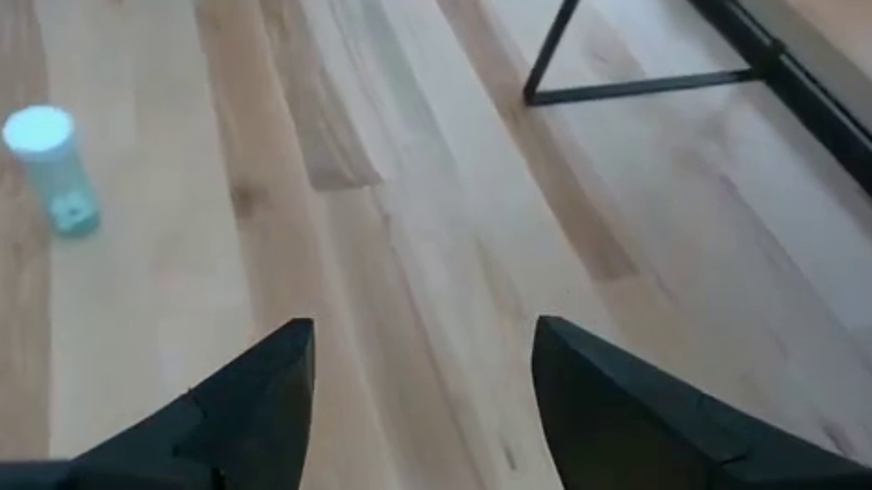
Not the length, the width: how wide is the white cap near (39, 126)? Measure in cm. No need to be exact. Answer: ~3 centimeters
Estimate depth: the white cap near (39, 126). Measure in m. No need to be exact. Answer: ~0.24 meters
